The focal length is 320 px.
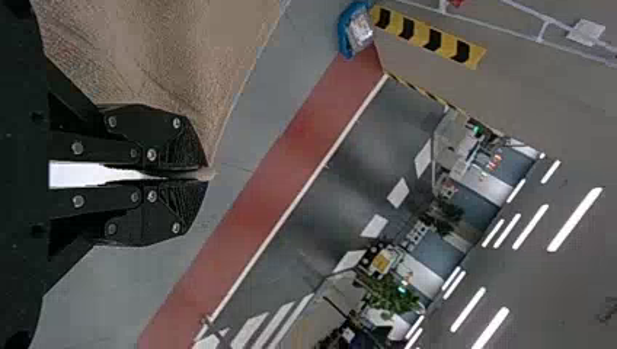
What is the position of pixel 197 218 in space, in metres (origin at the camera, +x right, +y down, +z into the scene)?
(-0.723, 0.285, 1.965)

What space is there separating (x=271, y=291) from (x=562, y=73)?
11.931ft

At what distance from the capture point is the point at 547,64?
1662mm

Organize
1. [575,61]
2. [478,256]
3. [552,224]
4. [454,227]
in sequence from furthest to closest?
[454,227]
[478,256]
[552,224]
[575,61]

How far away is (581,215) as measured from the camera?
4.98 metres

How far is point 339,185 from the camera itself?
12.208 feet

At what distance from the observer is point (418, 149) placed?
237.95 inches

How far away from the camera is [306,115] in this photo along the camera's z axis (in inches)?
89.22

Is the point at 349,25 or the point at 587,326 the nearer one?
the point at 349,25

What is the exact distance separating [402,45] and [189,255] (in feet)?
6.81

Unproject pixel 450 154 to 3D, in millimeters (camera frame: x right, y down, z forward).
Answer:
(3349, -447, 7699)

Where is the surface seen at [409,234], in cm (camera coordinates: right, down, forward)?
(441.1, 282.9, 1445.0)

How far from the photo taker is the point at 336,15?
1.89 meters

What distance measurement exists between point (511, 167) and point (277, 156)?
12849mm

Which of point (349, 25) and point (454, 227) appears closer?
point (349, 25)

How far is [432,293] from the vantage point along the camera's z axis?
13.93m

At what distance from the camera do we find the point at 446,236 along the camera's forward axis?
14.04 meters

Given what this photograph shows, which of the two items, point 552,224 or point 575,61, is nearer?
point 575,61

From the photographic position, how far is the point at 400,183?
260.72 inches

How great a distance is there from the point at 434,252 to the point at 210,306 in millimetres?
13271

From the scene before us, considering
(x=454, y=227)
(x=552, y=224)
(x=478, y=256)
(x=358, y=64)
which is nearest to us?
(x=358, y=64)

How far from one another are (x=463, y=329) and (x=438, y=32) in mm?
6803

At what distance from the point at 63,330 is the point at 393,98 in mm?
3280
